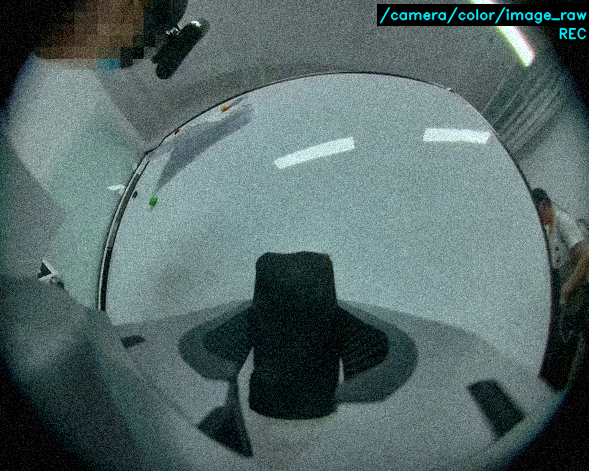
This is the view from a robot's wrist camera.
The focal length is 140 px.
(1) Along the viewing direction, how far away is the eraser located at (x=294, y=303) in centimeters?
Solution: 8.7 cm
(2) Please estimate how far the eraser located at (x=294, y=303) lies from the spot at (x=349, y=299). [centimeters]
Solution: 4.3 cm
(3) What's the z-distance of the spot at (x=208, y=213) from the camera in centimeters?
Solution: 16.3 cm
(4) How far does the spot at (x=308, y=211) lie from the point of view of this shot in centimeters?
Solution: 12.9 cm
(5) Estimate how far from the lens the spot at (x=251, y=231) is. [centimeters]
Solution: 13.7 cm
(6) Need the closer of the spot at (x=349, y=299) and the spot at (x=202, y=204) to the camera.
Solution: The spot at (x=349, y=299)
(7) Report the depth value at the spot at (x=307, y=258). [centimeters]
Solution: 10.2 cm
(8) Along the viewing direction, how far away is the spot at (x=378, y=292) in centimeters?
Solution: 9.2 cm
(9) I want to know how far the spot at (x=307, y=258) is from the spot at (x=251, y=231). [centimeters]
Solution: 6.7 cm
